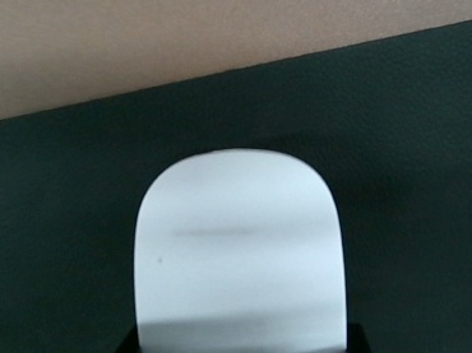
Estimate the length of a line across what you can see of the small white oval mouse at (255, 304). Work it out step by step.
Real size ≈ 6.1 cm
Opposite edges: (135, 304), (345, 304)
Size in pixels = 345 − 135 = 210 px
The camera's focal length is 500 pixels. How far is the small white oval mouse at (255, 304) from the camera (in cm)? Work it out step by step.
Depth = focal length × real size / size in pixels = 500 × 6.1 / 210 = 14.5 cm
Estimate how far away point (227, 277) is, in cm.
14.4
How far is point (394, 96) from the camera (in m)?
0.157
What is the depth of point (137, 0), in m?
0.147
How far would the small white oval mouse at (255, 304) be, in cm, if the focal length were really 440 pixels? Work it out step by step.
Depth = focal length × real size / size in pixels = 440 × 6.1 / 210 = 12.8 cm
